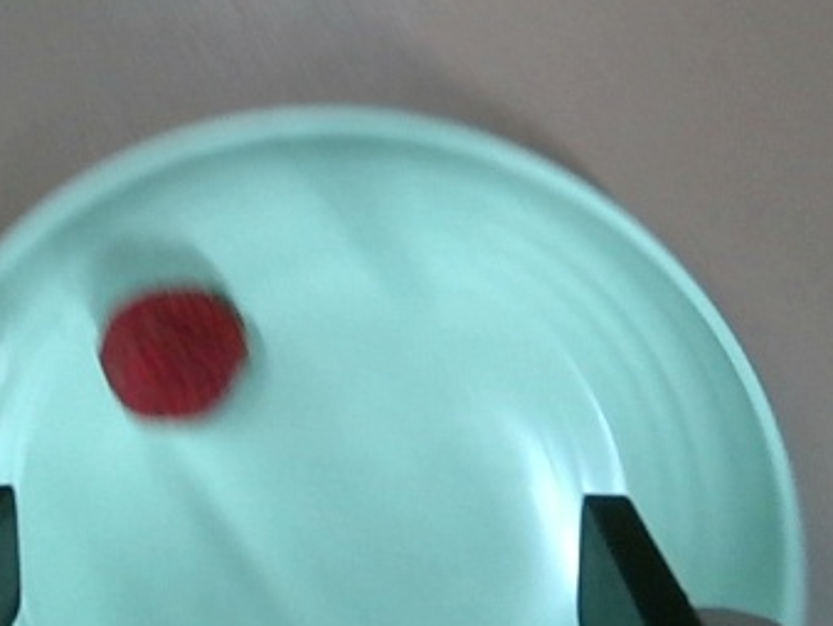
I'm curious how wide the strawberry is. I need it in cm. Roughly 3.0 cm.
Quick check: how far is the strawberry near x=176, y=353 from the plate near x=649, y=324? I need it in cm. Looks like 10.3 cm.
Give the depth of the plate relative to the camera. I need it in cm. 21.0 cm, roughly.
